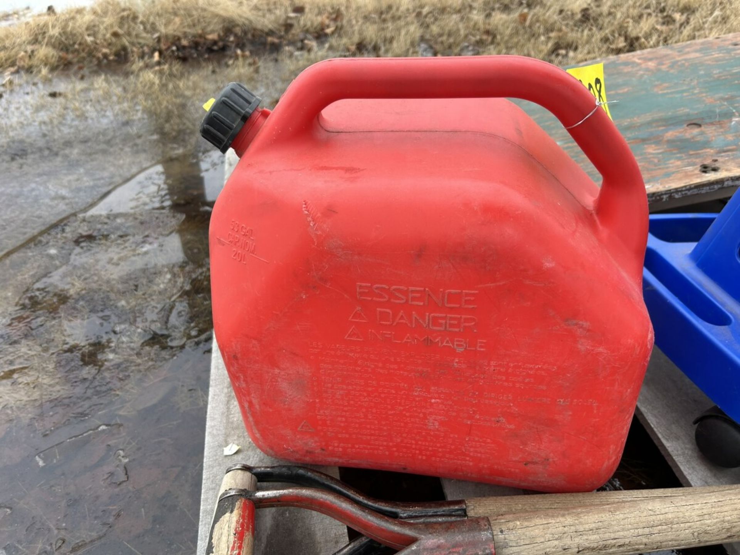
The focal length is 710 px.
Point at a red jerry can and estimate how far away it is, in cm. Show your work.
Pixel: (431, 271)
Endpoints: (216, 104), (627, 426)
Size in pixels = √((627 - 216)² + (426 - 104)²) = 522 px
Actual size ≈ 41.3 cm
Depth = focal length · actual size / size in pixels = 710 · 41.3 / 522 = 56.2 cm
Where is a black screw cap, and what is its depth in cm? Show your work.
Pixel: (228, 115)
Endpoints: (210, 143), (246, 88)
Size in pixels = √((246 - 210)² + (143 - 88)²) = 66 px
Actual size ≈ 5.4 cm
Depth = focal length · actual size / size in pixels = 710 · 5.4 / 66 = 58.1 cm
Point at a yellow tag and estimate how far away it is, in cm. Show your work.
Pixel: (592, 82)
Endpoints: (583, 67), (611, 118)
Size in pixels = √((611 - 583)² + (118 - 67)²) = 58 px
Actual size ≈ 6.0 cm
Depth = focal length · actual size / size in pixels = 710 · 6.0 / 58 = 73.4 cm
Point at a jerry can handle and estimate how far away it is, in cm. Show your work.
Pixel: (487, 82)
Endpoints: (309, 67), (638, 168)
Size in pixels = √((638 - 309)² + (168 - 67)²) = 344 px
Actual size ≈ 26.3 cm
Depth = focal length · actual size / size in pixels = 710 · 26.3 / 344 = 54.3 cm
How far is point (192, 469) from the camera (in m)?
0.839
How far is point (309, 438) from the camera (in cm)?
64.6
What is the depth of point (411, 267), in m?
0.534
